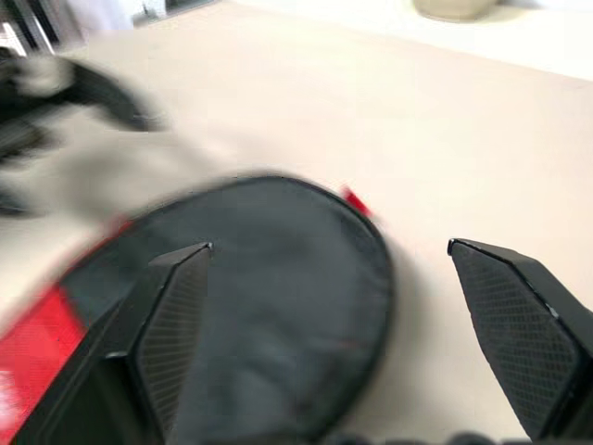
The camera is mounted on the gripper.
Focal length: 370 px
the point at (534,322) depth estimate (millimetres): 69
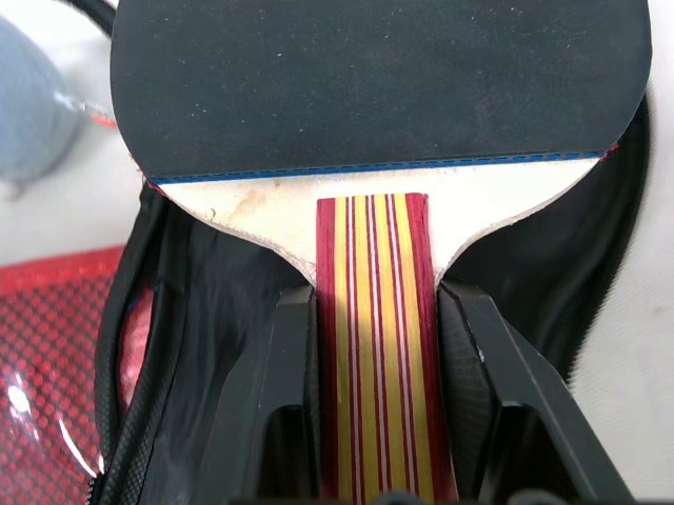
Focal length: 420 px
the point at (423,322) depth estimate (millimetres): 81
